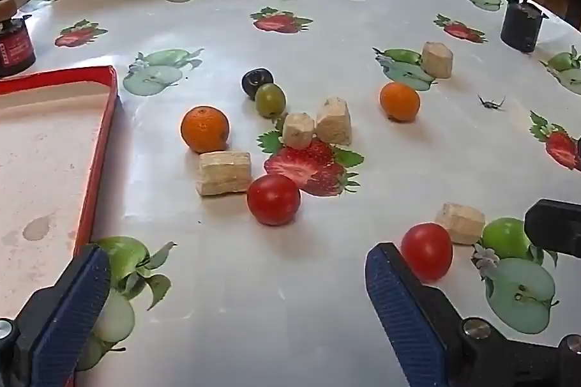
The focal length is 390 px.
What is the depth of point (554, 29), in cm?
42.7
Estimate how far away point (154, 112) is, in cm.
34.1
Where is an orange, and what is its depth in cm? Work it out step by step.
Position in the image: (205, 126)
Endpoints: (180, 133), (228, 125)
Span in the image = √((228 - 180)² + (133 - 125)²) = 49 px
Physical span ≈ 3.5 cm
Distance = focal length × physical span / span in the image = 390 × 3.5 / 49 = 27.9 cm
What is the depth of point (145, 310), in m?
0.199
